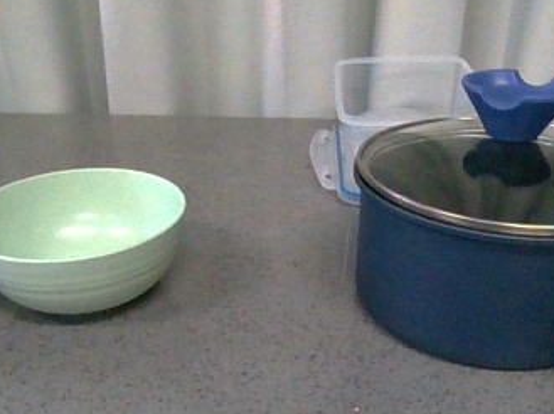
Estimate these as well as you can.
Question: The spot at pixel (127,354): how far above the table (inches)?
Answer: Roughly 0.0 inches

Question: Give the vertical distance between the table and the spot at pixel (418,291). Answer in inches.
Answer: Roughly 1.6 inches

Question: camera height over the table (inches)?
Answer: Roughly 8.7 inches

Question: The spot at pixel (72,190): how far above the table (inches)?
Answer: Roughly 1.7 inches

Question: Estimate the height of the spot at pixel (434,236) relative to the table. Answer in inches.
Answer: Roughly 3.0 inches

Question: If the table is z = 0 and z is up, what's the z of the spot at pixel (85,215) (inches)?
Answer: Roughly 1.0 inches

